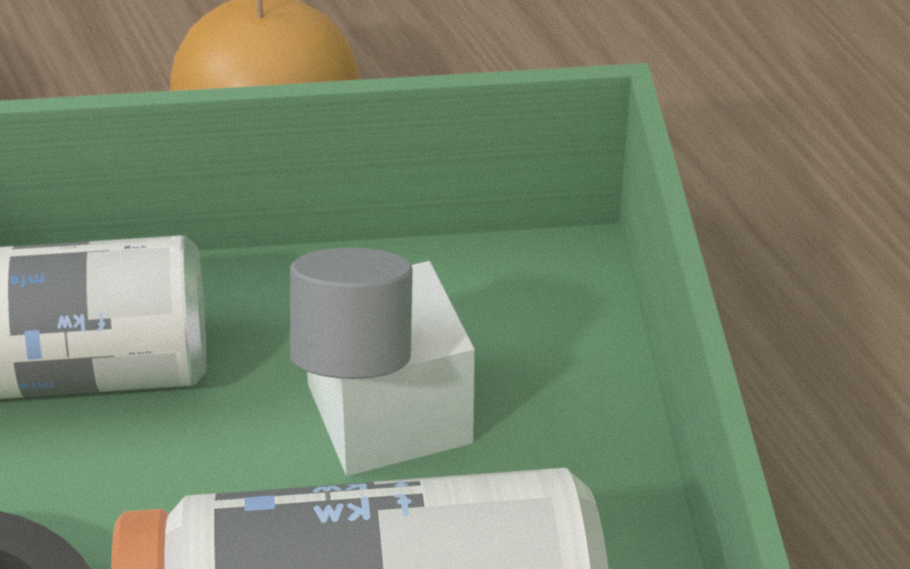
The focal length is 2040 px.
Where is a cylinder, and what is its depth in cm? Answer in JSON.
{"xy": [351, 313], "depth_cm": 64.0}
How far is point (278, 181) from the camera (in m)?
0.77
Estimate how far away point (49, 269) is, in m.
0.70
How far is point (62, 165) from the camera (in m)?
0.75
